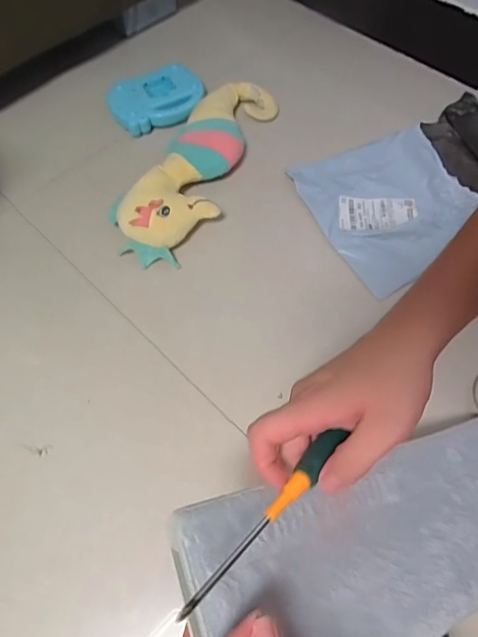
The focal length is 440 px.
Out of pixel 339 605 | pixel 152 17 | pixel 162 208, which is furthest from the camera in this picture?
pixel 152 17

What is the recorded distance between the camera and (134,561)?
19.72 inches

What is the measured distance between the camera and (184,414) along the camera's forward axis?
22.81 inches

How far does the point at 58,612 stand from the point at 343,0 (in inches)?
52.28

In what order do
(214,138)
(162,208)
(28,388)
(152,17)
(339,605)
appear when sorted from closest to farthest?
(339,605)
(28,388)
(162,208)
(214,138)
(152,17)

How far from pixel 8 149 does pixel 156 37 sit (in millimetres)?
456

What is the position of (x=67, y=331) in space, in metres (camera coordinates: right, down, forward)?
(-0.251, 0.018, 0.649)

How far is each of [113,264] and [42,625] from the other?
0.479 m

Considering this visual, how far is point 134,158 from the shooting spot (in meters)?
0.843

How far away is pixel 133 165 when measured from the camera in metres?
0.841

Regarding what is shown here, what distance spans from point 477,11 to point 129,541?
3.384 ft

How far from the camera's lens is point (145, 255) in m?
0.690

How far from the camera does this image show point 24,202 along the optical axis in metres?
0.776

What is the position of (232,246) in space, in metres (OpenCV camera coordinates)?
(-0.011, -0.119, 0.723)

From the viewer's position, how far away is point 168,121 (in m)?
0.850

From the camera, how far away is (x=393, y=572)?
0.359 meters

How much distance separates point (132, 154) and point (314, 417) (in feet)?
2.365

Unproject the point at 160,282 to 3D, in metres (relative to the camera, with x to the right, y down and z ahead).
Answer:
(-0.122, -0.055, 0.684)

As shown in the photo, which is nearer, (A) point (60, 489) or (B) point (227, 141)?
(A) point (60, 489)

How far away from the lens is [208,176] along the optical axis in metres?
0.754

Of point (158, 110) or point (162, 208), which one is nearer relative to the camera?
point (162, 208)

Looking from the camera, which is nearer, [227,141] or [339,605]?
[339,605]

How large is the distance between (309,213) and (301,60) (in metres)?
0.675
